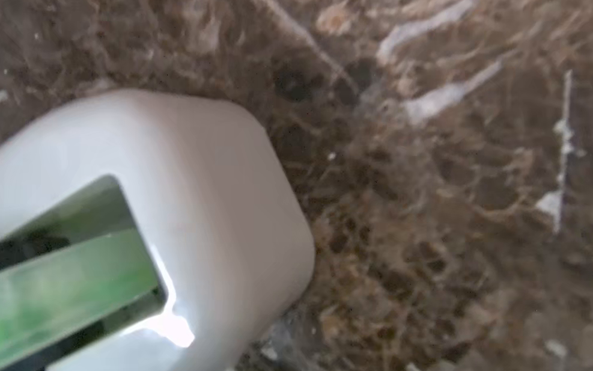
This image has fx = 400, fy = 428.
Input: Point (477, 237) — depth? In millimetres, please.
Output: About 101 millimetres from the camera.
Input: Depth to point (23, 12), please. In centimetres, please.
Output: That's 12.2 centimetres.
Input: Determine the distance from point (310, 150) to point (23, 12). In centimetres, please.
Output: 10.1 centimetres
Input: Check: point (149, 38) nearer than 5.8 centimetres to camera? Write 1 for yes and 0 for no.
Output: 0
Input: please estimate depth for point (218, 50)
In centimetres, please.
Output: Estimated at 11.1 centimetres.
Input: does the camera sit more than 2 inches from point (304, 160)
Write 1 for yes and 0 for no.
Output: 1
